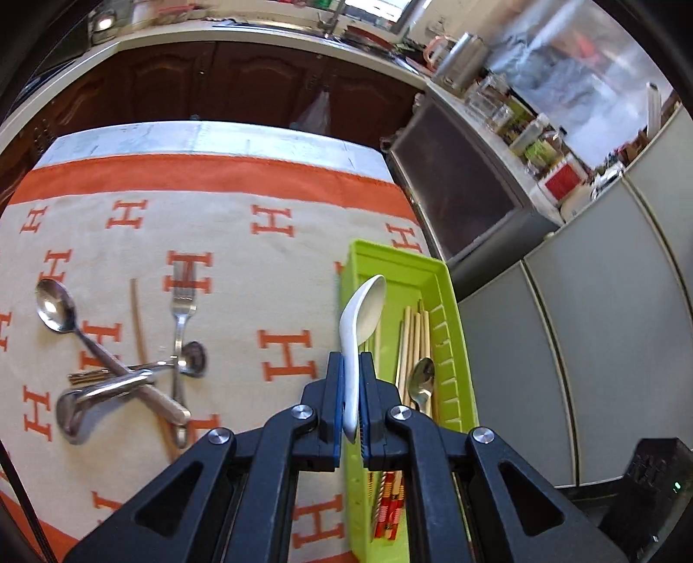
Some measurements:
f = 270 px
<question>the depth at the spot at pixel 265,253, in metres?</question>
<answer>about 0.257 metres</answer>
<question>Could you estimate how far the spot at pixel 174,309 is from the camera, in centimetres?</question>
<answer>about 19.6 centimetres</answer>
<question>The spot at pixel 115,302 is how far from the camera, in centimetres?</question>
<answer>about 17.2 centimetres</answer>
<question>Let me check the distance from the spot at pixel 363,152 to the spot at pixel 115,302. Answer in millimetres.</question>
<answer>about 443 millimetres</answer>
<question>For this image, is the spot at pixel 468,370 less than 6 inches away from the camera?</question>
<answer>no</answer>
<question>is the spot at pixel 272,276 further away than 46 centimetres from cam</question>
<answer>no</answer>
